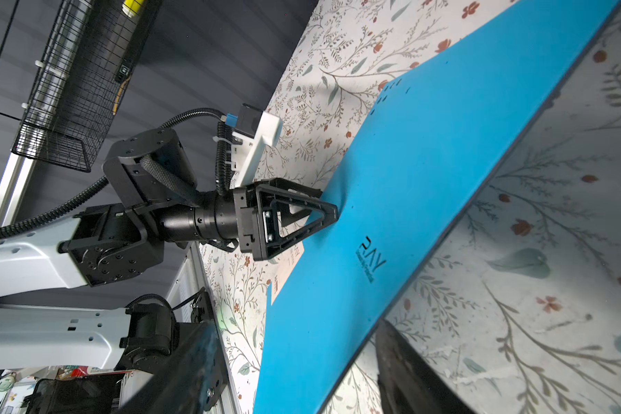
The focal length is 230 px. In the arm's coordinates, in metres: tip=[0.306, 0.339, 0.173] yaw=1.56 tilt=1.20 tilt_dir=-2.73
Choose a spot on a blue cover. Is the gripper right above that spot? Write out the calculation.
Blue cover: pixel (442, 127)
Going straight down, the gripper lands at: (434, 343)
Gap right in the picture ≈ 0.070 m
Gap up in the picture ≈ 0.091 m
Picture right, in the arm's axes = (cos(yaw), sin(yaw)) = (cos(1.56), sin(1.56)) = (0.011, 1.000)
Picture up, in the arm's axes = (-sin(yaw), cos(yaw)) = (-1.000, 0.011)
Move = gap right * picture right + gap up * picture up = 0.070 * (0.011, 1.000) + 0.091 * (-1.000, 0.011) = (-0.090, 0.071) m
Target = tip + move = (0.306, 0.339) + (-0.090, 0.071) = (0.216, 0.410) m
Distance to move = sqrt((-0.090)^2 + 0.071^2) = 0.115 m
Lined up (within 0.02 m)? 0.115 >= 0.02, so no
